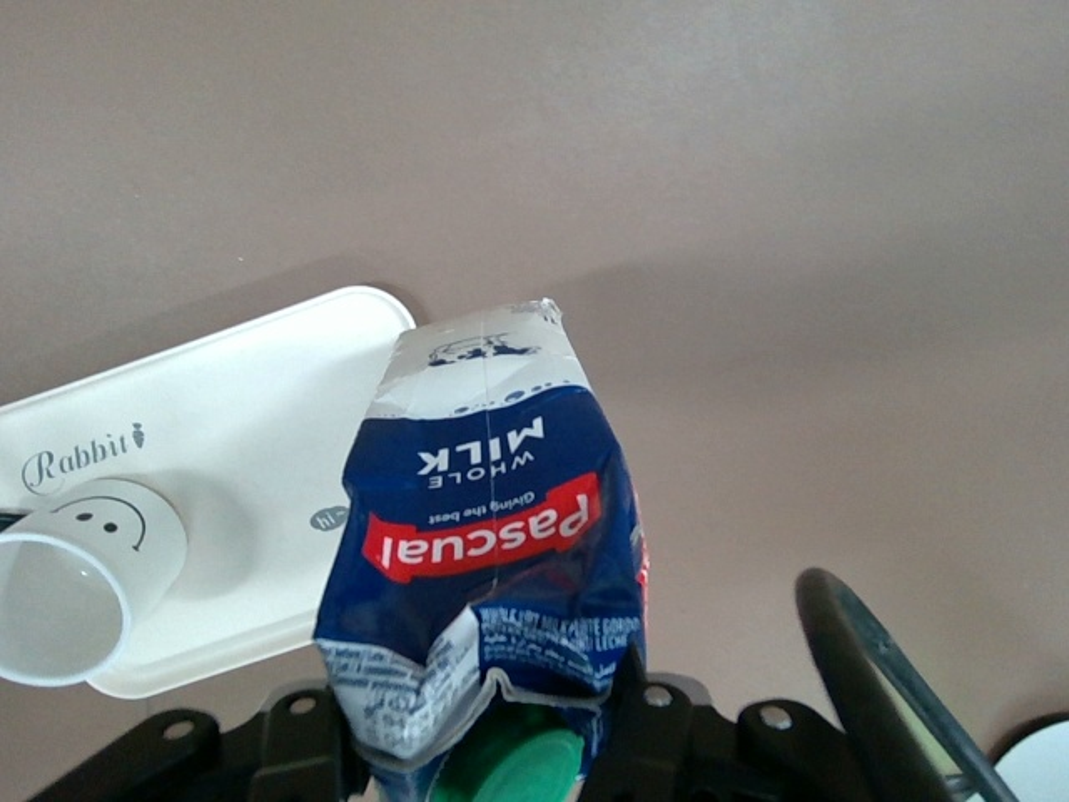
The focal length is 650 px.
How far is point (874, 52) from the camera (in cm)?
37.5
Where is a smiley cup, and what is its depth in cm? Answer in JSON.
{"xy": [75, 585], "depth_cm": 40.8}
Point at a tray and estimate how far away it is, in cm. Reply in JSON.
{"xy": [219, 403], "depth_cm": 40.1}
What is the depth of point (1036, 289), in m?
0.42
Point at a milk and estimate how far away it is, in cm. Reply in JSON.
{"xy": [486, 503], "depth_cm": 13.4}
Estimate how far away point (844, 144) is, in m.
0.39
